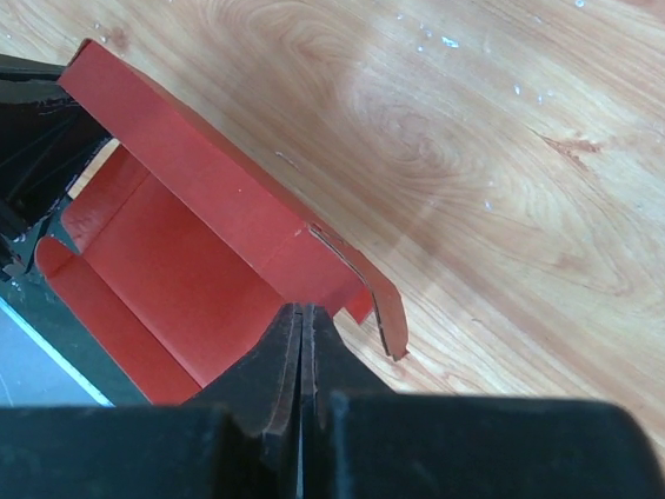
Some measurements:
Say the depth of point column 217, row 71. 28.6 cm
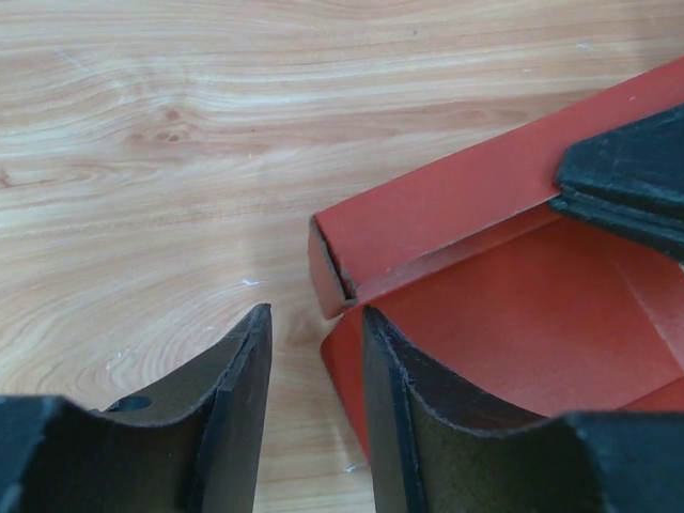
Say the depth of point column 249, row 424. 9.6 cm
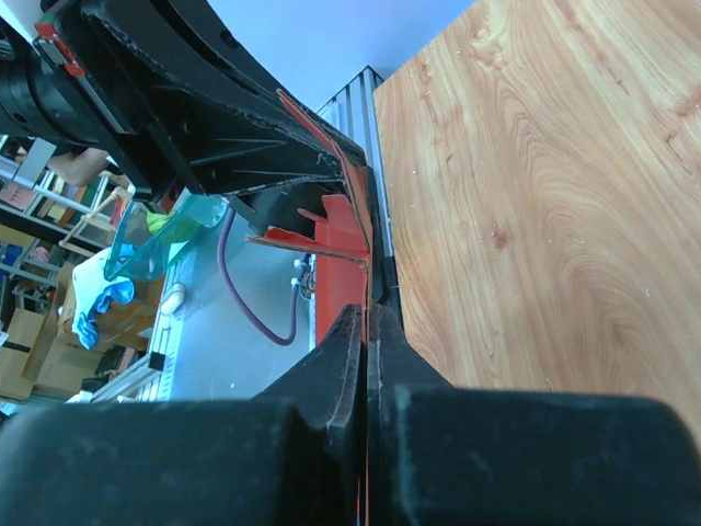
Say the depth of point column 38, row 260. 419.7 cm
